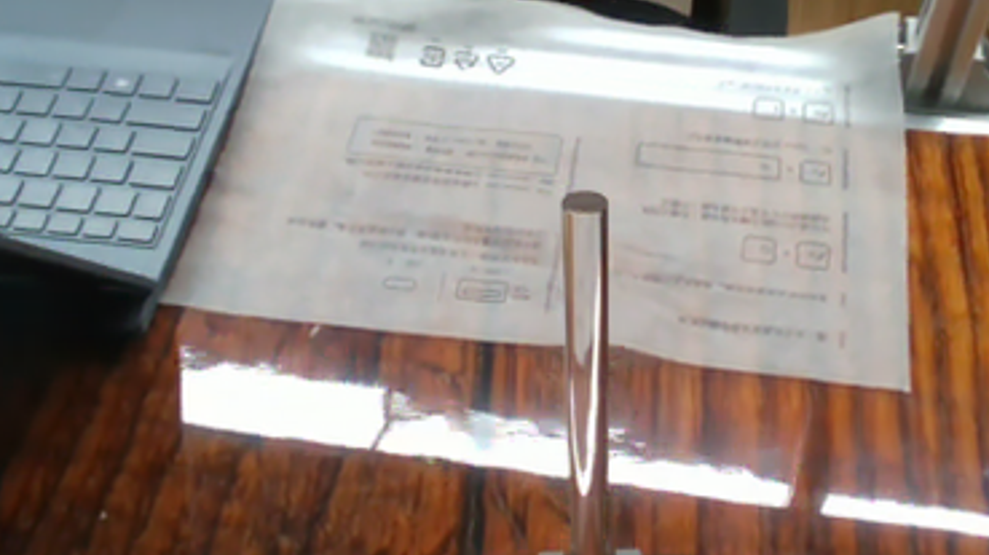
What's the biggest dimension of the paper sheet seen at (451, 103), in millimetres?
339 mm

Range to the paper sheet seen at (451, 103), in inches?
24.9 in

